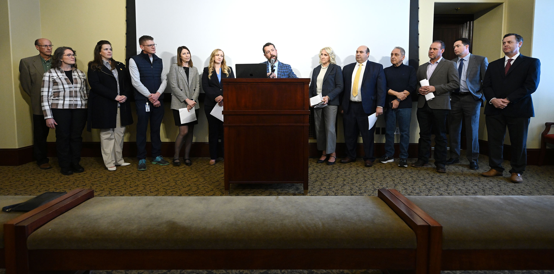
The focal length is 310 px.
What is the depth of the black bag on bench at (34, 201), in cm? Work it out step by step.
Edge pixels: (7, 212), (66, 191)
Physical span: about 24.8 cm
Span in the image = sqrt((66 - 7)^2 + (212 - 191)^2) = 63 px
Depth = focal length * physical span / span in the image = 310 * 24.8 / 63 = 122.0 cm
